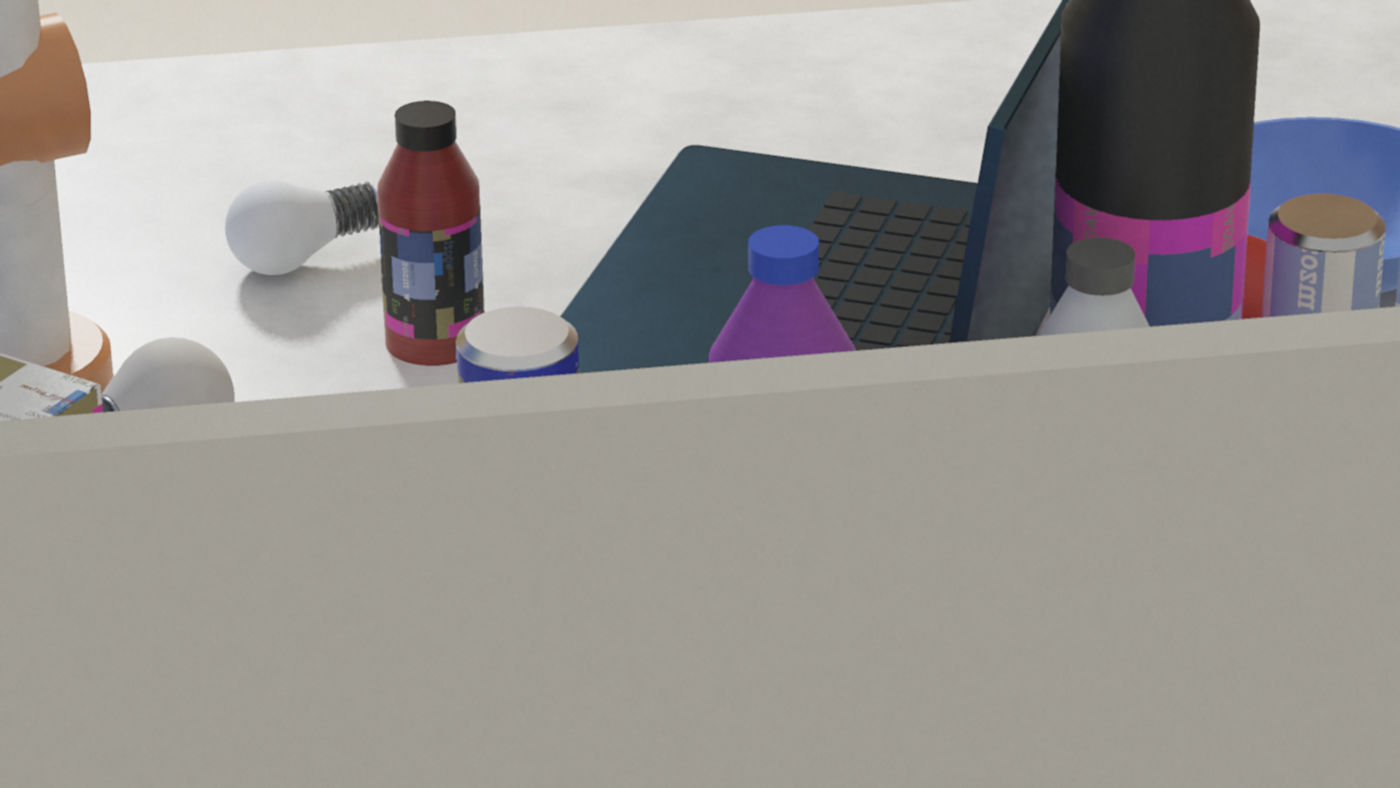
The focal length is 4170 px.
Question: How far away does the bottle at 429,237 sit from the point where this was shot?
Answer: The estimated depth of the bottle at 429,237 from the camera is 2.02 m.

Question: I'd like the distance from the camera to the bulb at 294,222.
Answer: Measured from the camera, the bulb at 294,222 is 2.12 m away.

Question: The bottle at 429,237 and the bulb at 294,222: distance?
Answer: The 3D distance between the bottle at 429,237 and the bulb at 294,222 comes to 0.12 m.

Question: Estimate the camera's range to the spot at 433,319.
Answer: The spot at 433,319 is at a depth of 2.05 m.

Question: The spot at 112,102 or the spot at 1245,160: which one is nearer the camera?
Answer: Measured from the camera, the closer of the spot at 112,102 and the spot at 1245,160 is the spot at 1245,160.

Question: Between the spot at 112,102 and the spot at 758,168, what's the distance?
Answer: Taking depth into account, the spot at 112,102 and the spot at 758,168 are 0.38 m apart.

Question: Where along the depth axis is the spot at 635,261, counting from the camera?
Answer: Measured from the camera, the spot at 635,261 is 2.13 m away.

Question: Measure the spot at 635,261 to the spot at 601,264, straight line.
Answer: A string stretched from the spot at 635,261 to the spot at 601,264 would measure 0.02 m.

